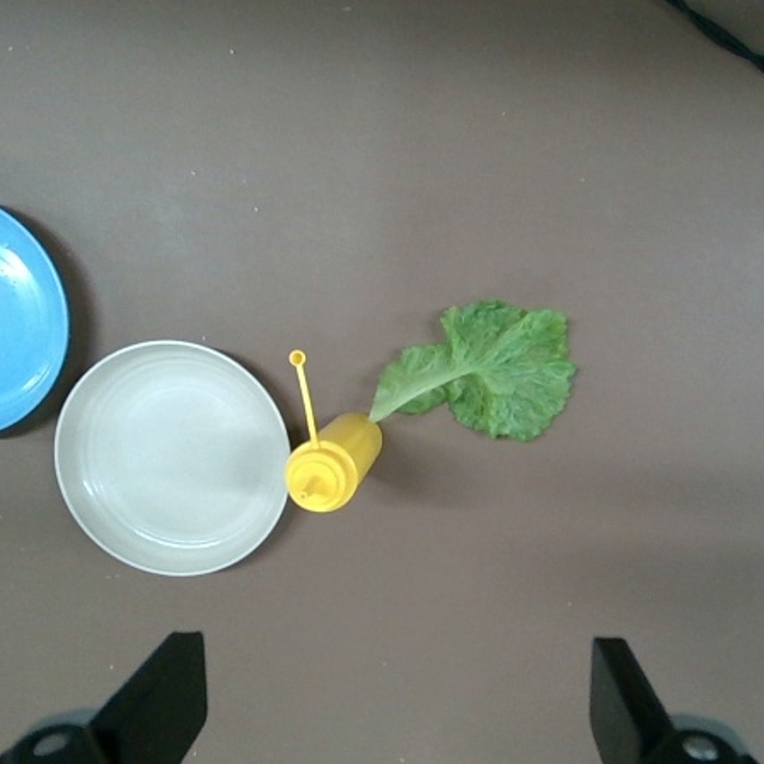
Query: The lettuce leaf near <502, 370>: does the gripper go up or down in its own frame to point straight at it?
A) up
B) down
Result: A
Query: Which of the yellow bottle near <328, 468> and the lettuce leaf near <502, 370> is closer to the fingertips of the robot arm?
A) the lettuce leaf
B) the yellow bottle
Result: B
